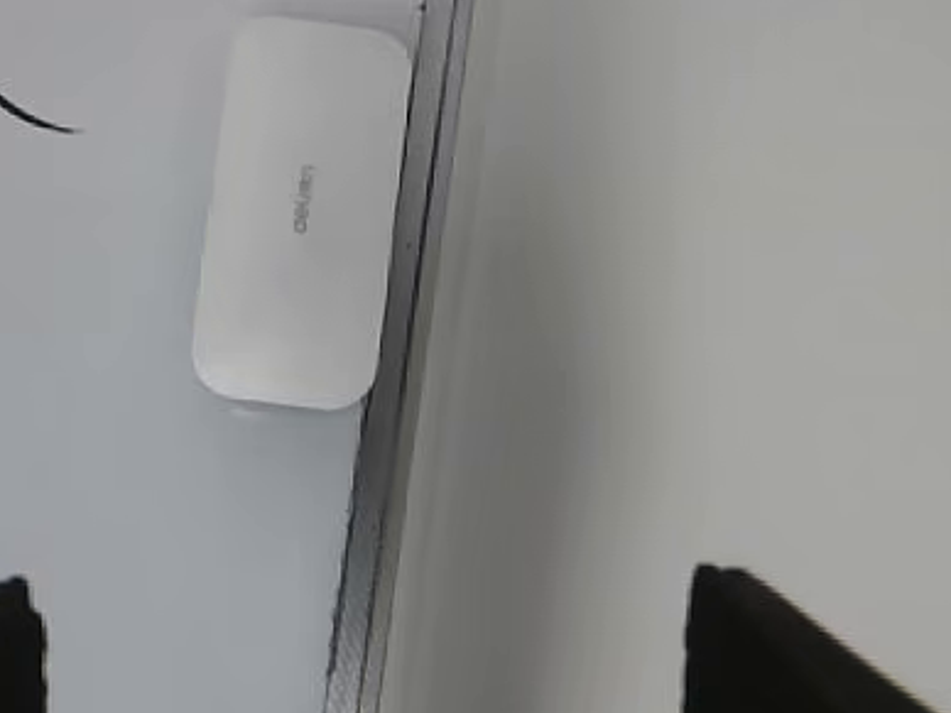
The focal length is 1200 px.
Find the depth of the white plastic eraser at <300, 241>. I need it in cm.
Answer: 42.1
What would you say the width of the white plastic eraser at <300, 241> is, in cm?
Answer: 6.4
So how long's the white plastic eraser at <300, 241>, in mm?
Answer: 141
